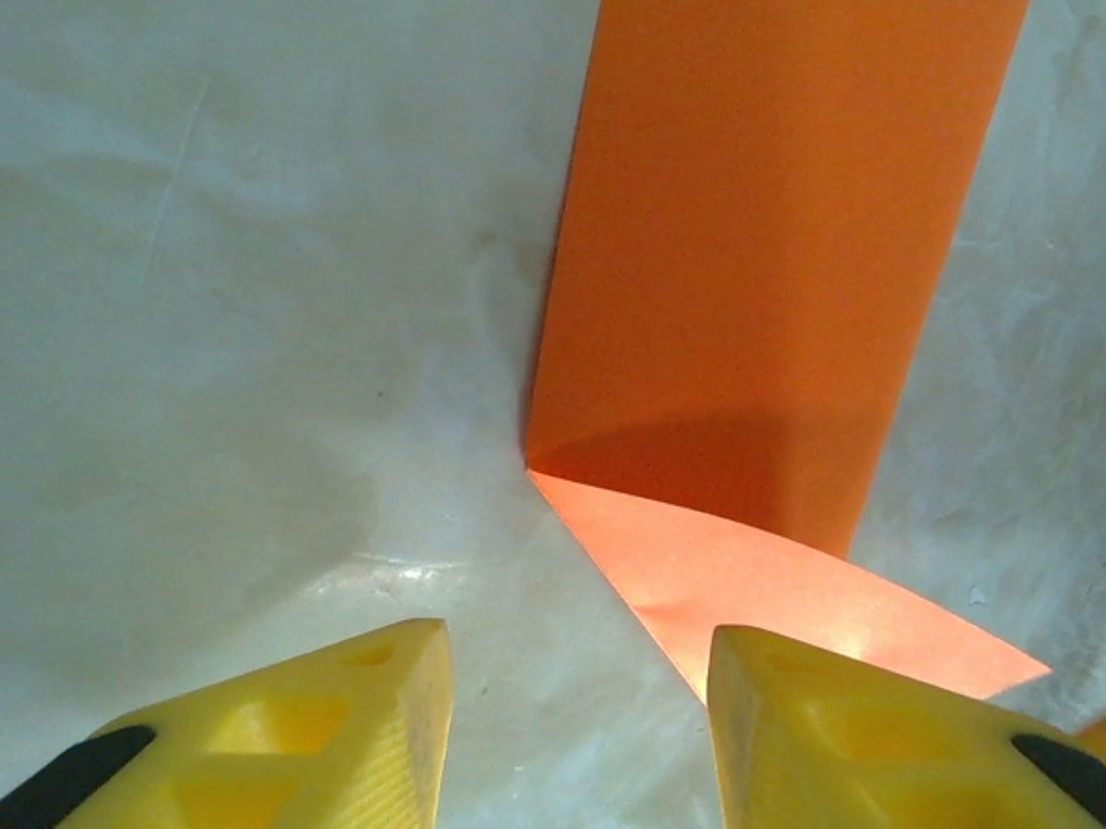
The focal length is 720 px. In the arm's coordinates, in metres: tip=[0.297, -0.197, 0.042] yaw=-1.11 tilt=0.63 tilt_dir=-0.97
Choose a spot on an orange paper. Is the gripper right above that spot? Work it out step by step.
Orange paper: at (789, 103)
Where the gripper would land: (475, 556)
Error right in the picture ≈ 0.060 m
Error up in the picture ≈ 0.067 m
Picture right, in the arm's axes = (cos(yaw), sin(yaw)) = (cos(-1.11), sin(-1.11)) = (0.445, -0.896)
Picture up, in the arm's axes = (-sin(yaw), cos(yaw)) = (0.896, 0.445)
Move = error right × picture right + error up × picture up = 0.060 × (0.445, -0.896) + 0.067 × (0.896, 0.445) = (0.087, -0.024) m
New position = tip + move = (0.297, -0.197) + (0.087, -0.024) = (0.384, -0.221) m
Length of the move = √(0.087² + (-0.024)²) = 0.090 m
Lined up (within 0.02 m)? 0.090 ≥ 0.02, so no
